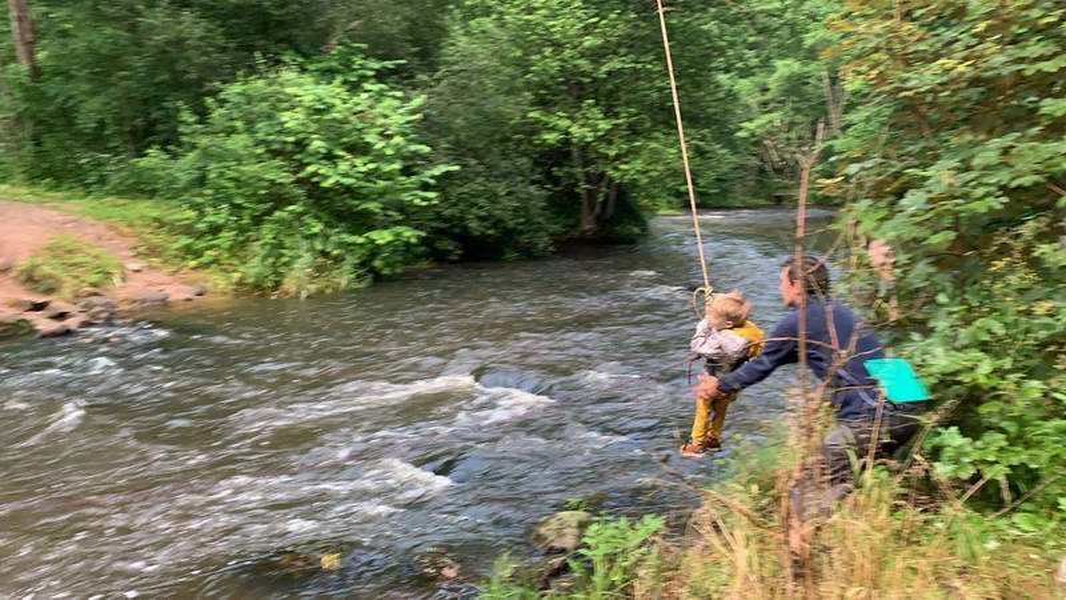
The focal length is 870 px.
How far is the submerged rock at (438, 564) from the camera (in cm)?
517.8
